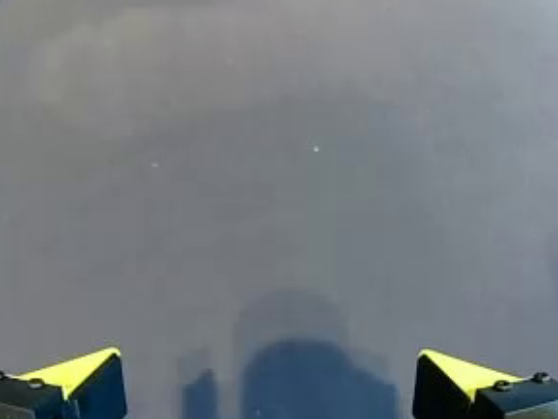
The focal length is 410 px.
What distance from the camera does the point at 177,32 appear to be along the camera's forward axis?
1.001ft

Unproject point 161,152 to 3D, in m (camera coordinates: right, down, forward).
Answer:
(-0.081, -0.040, 0.273)

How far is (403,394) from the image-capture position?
0.726 feet

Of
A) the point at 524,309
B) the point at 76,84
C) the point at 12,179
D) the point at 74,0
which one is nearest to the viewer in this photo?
the point at 524,309

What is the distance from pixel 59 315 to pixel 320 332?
174 millimetres

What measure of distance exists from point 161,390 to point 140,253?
8.9 cm

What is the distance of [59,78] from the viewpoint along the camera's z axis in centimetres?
29.9

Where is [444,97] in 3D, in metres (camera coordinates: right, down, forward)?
(0.123, -0.083, 0.278)

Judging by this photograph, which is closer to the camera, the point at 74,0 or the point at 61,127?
the point at 61,127

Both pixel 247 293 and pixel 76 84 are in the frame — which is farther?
pixel 76 84

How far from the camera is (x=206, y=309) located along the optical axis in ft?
0.791

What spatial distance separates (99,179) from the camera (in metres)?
0.269

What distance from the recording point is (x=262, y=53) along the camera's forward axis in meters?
0.294

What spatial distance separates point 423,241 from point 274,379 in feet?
0.413

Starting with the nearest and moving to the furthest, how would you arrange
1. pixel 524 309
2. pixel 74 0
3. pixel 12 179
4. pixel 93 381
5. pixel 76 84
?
pixel 93 381, pixel 524 309, pixel 12 179, pixel 76 84, pixel 74 0

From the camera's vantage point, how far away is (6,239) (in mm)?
259

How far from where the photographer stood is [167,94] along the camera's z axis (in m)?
0.287

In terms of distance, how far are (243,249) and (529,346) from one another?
0.666 feet

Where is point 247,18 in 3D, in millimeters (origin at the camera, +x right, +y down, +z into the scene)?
(-25, -155, 305)

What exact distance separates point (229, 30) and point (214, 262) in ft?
0.604

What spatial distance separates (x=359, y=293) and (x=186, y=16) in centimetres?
25.7

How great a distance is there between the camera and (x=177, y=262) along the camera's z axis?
25.0 cm

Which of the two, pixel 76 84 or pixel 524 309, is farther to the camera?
pixel 76 84
